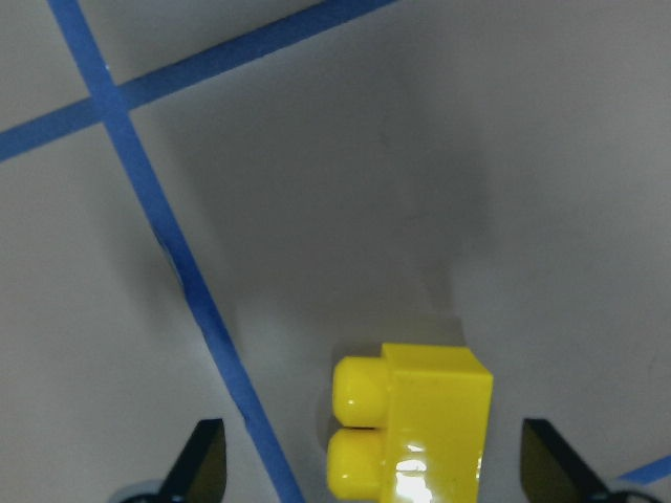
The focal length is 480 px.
Q: Should you shift left or right to be lined up with the yellow block?
A: right
Q: In the approach direction, what's the distance between the fingertips and the yellow block? Use mm. Number only.
A: 9
